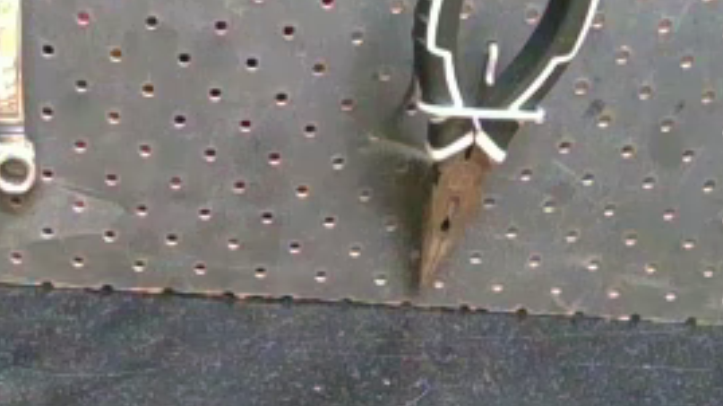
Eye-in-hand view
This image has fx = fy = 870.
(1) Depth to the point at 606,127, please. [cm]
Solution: 37.2 centimetres.
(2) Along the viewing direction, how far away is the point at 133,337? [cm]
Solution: 34.1 centimetres.
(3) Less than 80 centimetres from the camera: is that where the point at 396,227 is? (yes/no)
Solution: Yes.
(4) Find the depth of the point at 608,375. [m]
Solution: 0.377 metres.
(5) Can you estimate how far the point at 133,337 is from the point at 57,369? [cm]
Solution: 3.5 centimetres.
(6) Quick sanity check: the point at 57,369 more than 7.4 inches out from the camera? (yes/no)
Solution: Yes.
